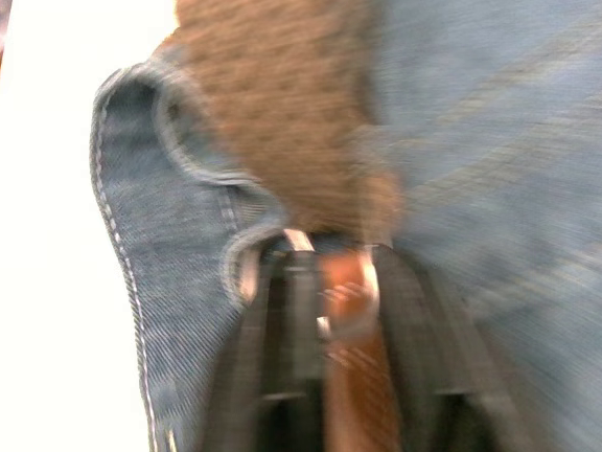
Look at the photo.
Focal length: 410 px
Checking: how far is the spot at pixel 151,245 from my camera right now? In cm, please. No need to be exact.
12 cm or so.

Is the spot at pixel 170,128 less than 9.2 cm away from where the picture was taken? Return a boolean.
False

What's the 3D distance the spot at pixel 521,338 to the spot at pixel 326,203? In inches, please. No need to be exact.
Best guess: 2 in.

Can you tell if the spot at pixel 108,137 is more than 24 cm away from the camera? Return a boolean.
False

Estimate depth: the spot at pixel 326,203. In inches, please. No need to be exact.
Around 4 in.

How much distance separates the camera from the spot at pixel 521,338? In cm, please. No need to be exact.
Estimated at 9 cm.

